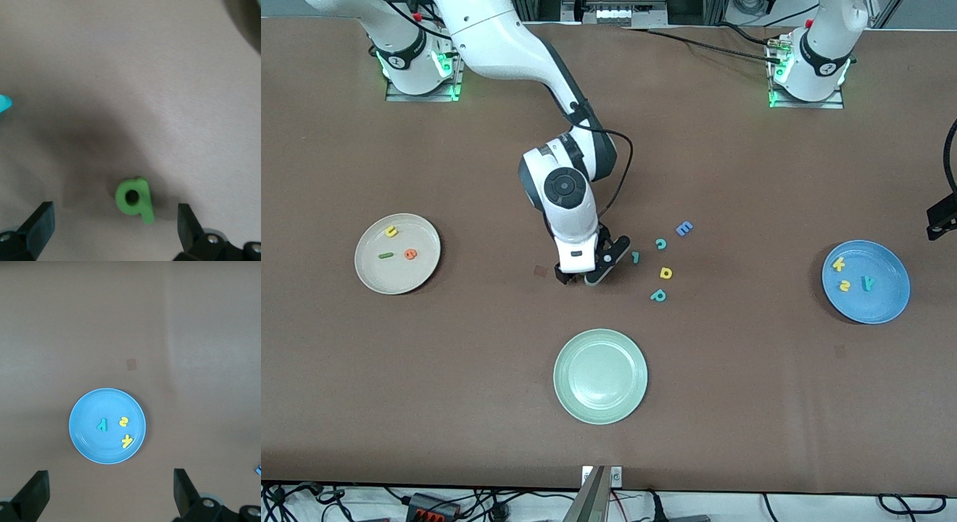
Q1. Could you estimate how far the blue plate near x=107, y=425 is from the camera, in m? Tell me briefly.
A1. The range from the camera to the blue plate near x=107, y=425 is 0.556 meters.

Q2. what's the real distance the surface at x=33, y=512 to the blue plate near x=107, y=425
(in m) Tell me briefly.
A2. The distance from the surface at x=33, y=512 to the blue plate near x=107, y=425 is 0.434 meters.

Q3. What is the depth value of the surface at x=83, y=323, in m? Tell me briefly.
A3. In camera coordinates, the surface at x=83, y=323 has a depth of 0.546 meters.

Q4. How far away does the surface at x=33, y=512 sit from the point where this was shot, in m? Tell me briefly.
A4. The surface at x=33, y=512 has a depth from the camera of 0.123 meters.

